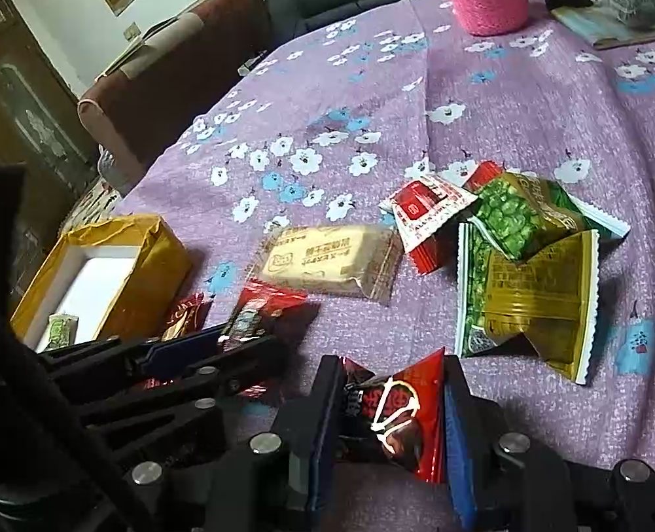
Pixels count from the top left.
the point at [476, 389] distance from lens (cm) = 14
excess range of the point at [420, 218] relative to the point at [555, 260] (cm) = 5
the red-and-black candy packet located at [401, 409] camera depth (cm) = 10
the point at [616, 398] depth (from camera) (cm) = 10
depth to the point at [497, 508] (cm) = 6
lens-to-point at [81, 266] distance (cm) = 40
